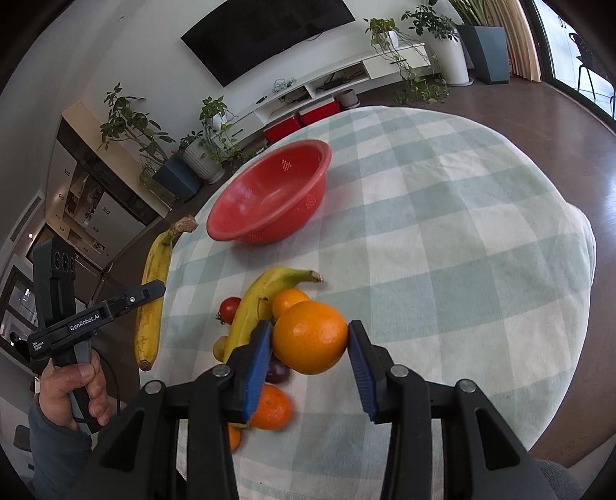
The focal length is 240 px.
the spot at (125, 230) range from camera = 2975 mm
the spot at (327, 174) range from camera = 335 mm
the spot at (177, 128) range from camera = 1931 mm
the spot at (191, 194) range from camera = 2340 mm
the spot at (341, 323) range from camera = 111 mm
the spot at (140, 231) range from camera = 3002 mm
